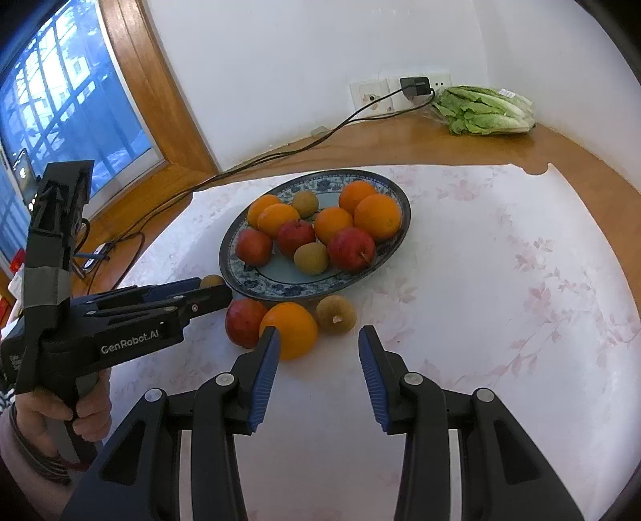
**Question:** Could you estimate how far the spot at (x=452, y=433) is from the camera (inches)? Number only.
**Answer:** 3.7

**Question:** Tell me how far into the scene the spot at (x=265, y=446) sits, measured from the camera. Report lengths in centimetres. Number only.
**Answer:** 11.4

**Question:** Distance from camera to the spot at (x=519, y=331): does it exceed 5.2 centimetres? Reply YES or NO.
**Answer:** YES

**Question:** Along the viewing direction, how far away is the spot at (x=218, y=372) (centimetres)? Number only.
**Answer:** 15.6

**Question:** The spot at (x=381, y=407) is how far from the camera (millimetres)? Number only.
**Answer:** 71

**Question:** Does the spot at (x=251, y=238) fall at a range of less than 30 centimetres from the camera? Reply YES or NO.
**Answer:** YES

